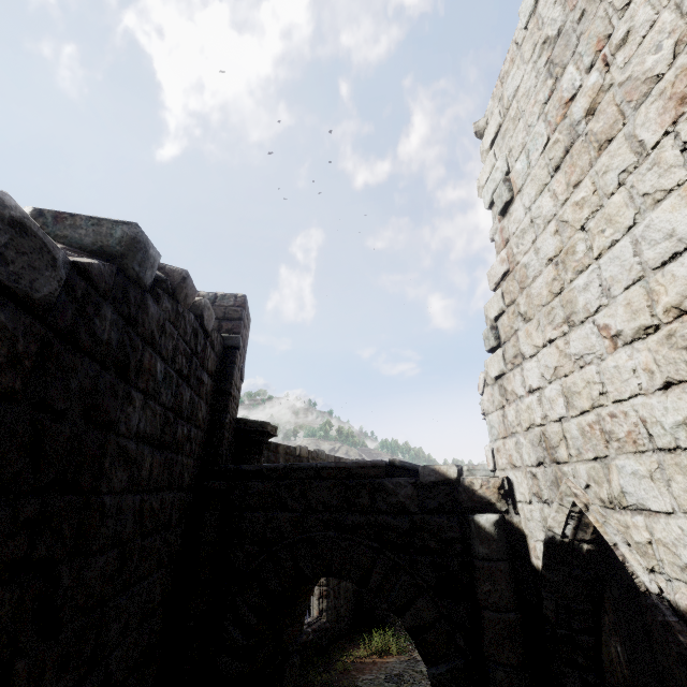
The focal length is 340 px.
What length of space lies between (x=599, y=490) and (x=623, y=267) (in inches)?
77.5

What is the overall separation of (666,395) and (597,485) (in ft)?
3.76

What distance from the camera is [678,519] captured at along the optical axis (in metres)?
2.37

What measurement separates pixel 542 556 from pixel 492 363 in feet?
8.16

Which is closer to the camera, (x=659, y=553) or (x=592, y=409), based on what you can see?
(x=659, y=553)

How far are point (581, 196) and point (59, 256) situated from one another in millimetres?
4322

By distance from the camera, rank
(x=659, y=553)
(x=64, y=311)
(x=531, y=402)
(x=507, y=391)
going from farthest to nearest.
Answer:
(x=507, y=391)
(x=531, y=402)
(x=659, y=553)
(x=64, y=311)

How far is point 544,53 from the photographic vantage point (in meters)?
3.90

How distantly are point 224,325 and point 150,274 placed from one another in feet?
13.0

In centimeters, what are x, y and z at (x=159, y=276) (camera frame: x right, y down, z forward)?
(-212, -77, 395)

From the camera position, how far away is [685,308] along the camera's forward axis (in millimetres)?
2312

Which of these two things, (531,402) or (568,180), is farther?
(531,402)

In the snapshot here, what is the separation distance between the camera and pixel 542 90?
3947 mm

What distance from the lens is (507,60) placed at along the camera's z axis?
4.79 meters

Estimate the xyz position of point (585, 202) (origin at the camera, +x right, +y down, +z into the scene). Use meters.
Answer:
(2.30, -1.34, 3.26)

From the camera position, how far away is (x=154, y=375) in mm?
3832

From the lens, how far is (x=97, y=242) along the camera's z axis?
9.60ft

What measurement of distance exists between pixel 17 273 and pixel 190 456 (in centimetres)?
424

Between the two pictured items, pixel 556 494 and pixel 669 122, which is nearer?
pixel 669 122

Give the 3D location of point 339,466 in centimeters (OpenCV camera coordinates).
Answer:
(-6, 198, 554)

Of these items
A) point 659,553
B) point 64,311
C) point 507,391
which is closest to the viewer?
point 64,311

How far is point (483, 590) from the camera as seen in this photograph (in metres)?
4.20

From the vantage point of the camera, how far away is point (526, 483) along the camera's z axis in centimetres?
436
